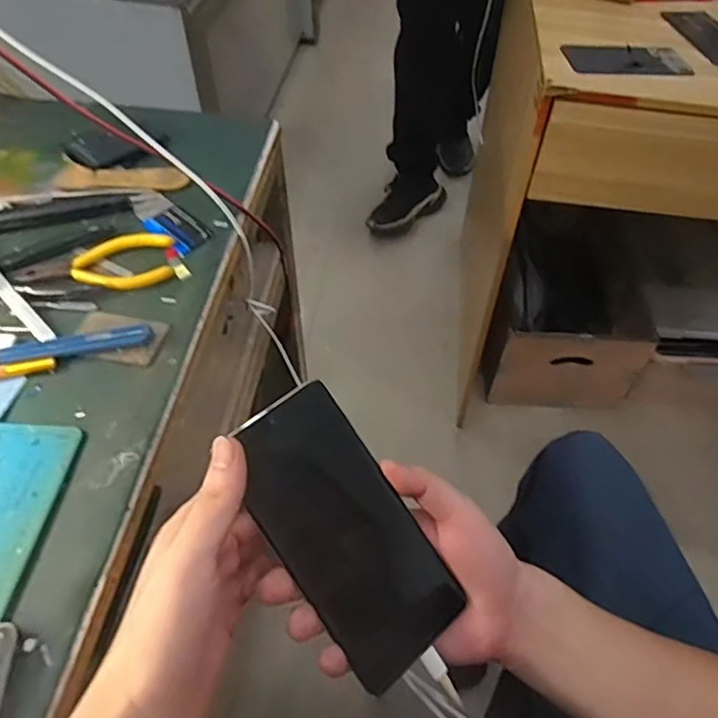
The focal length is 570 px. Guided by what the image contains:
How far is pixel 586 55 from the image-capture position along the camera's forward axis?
62.1 centimetres

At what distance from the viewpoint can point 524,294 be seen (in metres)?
1.02

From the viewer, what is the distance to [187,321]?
0.42 metres

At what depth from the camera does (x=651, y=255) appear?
1.16 m

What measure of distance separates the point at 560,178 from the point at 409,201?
89.3cm

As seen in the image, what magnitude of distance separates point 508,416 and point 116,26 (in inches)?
44.57

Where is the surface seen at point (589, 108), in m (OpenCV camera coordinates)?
(0.265, -0.288, 0.600)

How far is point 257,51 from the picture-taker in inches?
63.47

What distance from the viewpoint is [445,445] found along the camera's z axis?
1196 mm

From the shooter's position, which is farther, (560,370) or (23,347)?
(560,370)

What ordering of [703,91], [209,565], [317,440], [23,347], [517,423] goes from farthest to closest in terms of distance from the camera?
[517,423] > [703,91] > [23,347] > [317,440] > [209,565]

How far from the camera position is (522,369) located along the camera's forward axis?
3.820ft

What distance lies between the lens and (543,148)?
65.5 cm

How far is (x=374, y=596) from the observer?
1.120ft

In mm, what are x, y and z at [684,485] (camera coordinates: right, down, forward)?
(646, 248, 1108)

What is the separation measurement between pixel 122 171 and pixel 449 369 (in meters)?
0.91

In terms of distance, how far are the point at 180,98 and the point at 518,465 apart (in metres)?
1.05

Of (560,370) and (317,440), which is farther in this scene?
(560,370)

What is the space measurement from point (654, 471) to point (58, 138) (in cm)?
113.9

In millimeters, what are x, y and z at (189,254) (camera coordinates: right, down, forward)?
(-135, -86, 463)

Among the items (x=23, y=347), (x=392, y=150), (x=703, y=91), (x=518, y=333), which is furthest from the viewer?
(x=392, y=150)

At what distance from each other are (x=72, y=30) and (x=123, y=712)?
125.0cm
